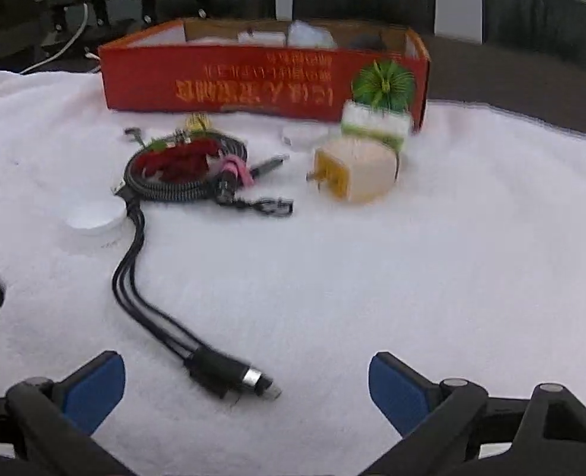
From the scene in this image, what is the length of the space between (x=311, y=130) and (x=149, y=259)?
195 mm

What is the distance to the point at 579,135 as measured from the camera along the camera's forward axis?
1.497 ft

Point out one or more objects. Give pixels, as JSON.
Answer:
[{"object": "cable plugs", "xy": [231, 374]}]

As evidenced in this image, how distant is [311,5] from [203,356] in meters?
1.439

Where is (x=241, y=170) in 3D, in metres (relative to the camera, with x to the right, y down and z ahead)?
(-0.035, -0.047, 0.302)

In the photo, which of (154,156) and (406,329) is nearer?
(406,329)

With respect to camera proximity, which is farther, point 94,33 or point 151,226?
point 94,33

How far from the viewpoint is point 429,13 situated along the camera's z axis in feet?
4.205

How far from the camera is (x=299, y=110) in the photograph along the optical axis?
1.319ft

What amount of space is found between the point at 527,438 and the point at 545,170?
0.357 metres

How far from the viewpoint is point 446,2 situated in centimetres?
244.4

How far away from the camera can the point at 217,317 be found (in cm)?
21.0

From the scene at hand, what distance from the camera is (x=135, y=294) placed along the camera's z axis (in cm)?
21.8

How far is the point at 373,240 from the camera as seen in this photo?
263mm

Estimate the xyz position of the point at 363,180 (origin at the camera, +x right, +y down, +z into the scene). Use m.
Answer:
(0.047, -0.038, 0.288)

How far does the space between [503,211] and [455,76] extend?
0.397 meters

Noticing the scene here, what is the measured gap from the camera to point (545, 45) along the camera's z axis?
1322mm

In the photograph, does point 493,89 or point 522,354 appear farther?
point 493,89
